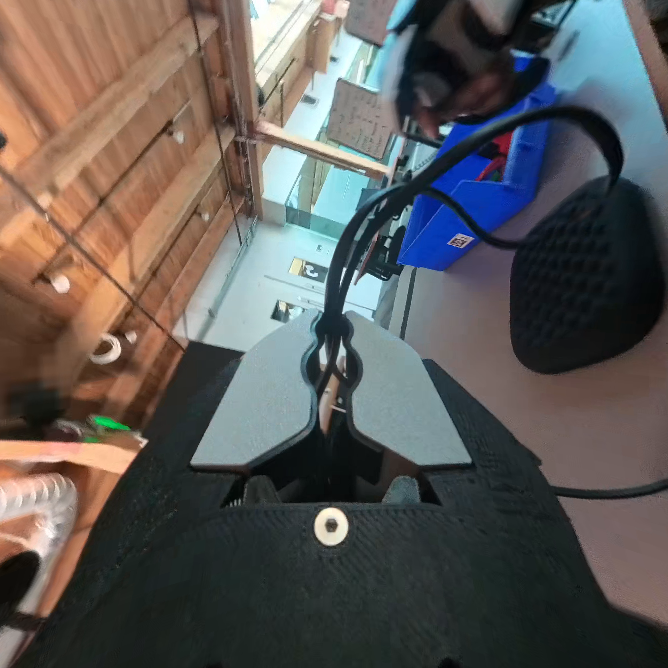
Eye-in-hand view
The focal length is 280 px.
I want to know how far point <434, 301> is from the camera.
0.628 metres.
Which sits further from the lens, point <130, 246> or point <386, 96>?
Point <130, 246>.
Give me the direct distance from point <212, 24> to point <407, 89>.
4.758 metres.
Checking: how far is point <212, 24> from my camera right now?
3.210 metres.
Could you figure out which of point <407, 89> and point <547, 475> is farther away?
Point <547, 475>.
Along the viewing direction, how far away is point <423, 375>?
0.088 metres.
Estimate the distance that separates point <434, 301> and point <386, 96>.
0.486 metres.
